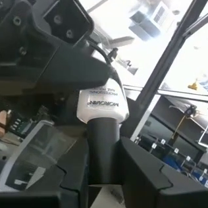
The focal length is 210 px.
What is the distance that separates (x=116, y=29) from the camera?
4.44 m

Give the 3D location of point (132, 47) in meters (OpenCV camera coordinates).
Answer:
(0.603, -1.209, 4.660)

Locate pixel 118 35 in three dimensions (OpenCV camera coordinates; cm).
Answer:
(29.4, -147.1, 465.7)

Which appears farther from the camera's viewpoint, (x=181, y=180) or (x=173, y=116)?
(x=173, y=116)

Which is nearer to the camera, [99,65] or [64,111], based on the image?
[99,65]

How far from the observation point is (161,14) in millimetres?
3082

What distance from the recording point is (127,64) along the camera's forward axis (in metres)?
5.00

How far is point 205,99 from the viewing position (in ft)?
10.05

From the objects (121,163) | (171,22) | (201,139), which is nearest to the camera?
(121,163)

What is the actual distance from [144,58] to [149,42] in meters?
0.91

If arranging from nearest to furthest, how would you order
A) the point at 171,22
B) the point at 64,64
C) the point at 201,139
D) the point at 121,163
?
the point at 121,163, the point at 64,64, the point at 171,22, the point at 201,139

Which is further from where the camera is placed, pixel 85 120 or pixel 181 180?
pixel 85 120

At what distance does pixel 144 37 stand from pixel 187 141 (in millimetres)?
3085

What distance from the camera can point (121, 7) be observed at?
367.6 cm

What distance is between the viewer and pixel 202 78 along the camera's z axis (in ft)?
10.95

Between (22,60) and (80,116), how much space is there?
2.20 inches

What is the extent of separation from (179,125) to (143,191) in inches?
225.35

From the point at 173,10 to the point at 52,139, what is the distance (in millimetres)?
2608

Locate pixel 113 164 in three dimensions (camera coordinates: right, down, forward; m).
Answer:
(0.004, 0.028, 0.100)

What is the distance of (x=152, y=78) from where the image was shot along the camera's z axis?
0.69 metres

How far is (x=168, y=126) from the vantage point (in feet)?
17.89

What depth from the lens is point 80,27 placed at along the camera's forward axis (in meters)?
0.19
